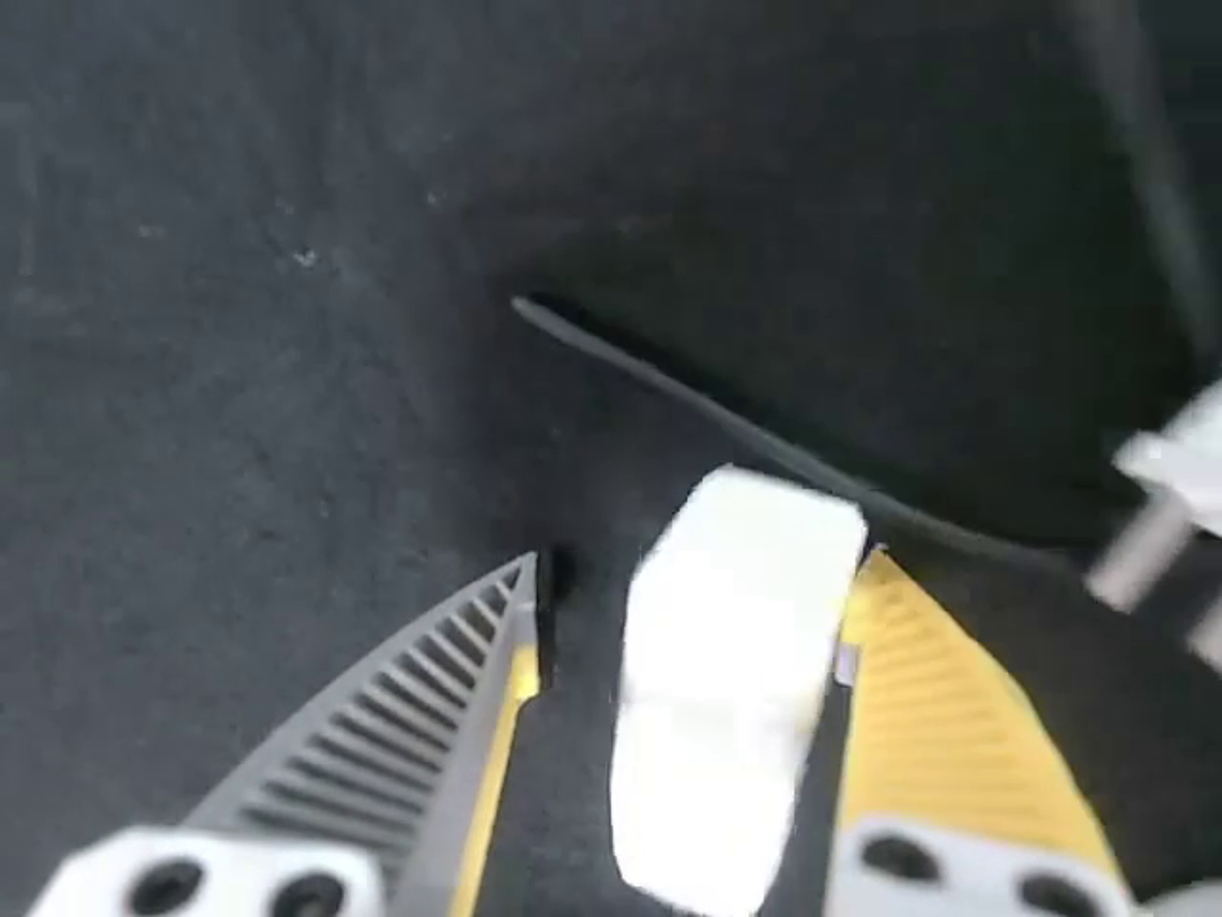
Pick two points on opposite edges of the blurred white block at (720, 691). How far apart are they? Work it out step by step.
Real span ~ 2.2 cm
Endpoints: (623, 666), (819, 717)
Span in pixels = sqrt((819 - 623)**2 + (717 - 666)**2) = 203 px
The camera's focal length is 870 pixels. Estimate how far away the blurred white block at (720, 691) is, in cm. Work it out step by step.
Distance from the camera = focal length * real span / span in pixels = 870 * 2.2 / 203 = 9.4 cm
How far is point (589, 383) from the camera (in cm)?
11.0
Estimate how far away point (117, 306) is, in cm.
10.8
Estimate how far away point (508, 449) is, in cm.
11.4
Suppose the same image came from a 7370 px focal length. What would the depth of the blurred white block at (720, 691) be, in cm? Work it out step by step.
Distance from the camera = focal length * real span / span in pixels = 7370 * 2.2 / 203 = 79.9 cm
